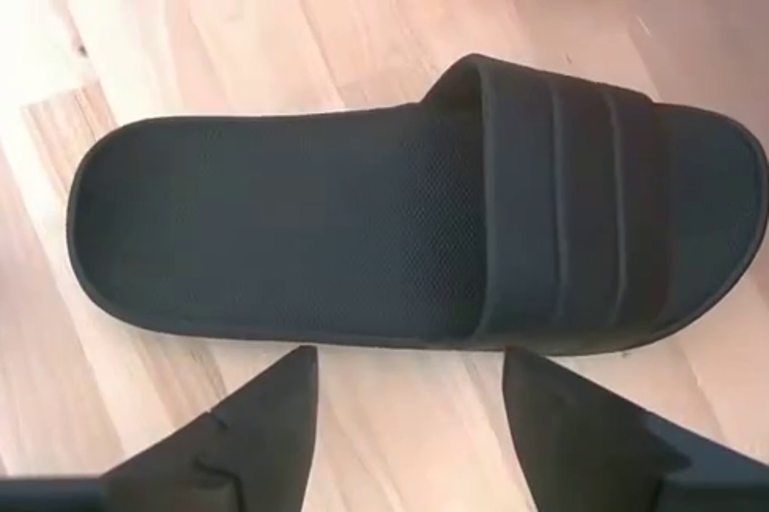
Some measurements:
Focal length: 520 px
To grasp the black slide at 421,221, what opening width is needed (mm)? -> 95 millimetres
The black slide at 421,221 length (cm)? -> 26.1 centimetres
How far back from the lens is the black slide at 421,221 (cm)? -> 19.0 centimetres
